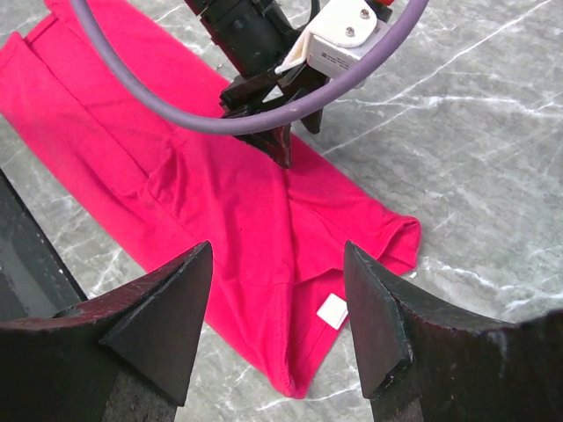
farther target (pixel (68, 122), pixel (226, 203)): pixel (68, 122)
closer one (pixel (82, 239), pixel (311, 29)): pixel (311, 29)
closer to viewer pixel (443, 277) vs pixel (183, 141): pixel (443, 277)
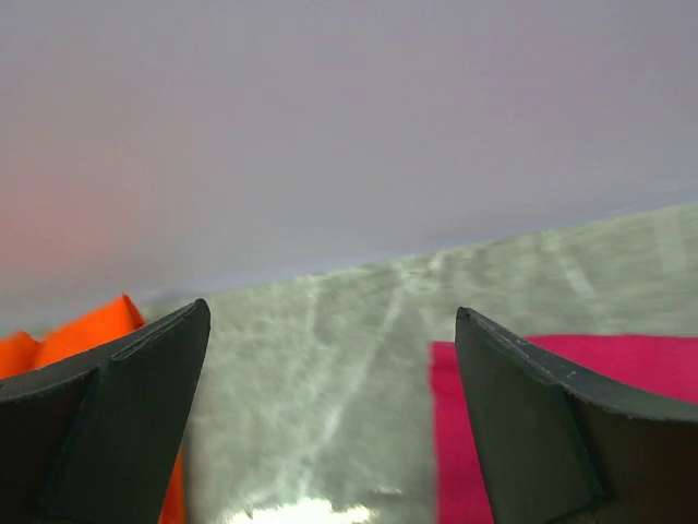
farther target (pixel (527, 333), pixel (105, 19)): pixel (527, 333)
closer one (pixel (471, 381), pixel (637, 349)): pixel (471, 381)
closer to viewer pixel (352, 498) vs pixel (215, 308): pixel (352, 498)
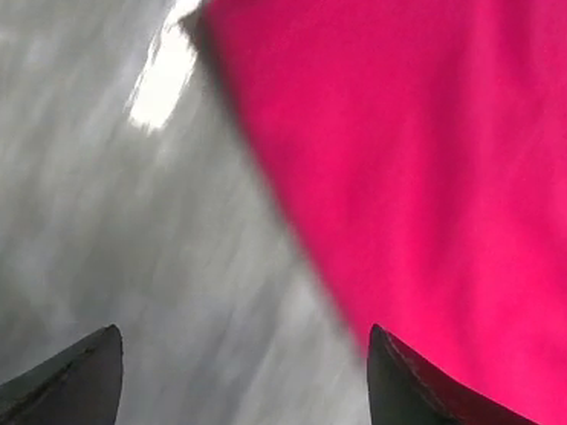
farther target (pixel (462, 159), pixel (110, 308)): pixel (462, 159)
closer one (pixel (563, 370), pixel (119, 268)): pixel (119, 268)
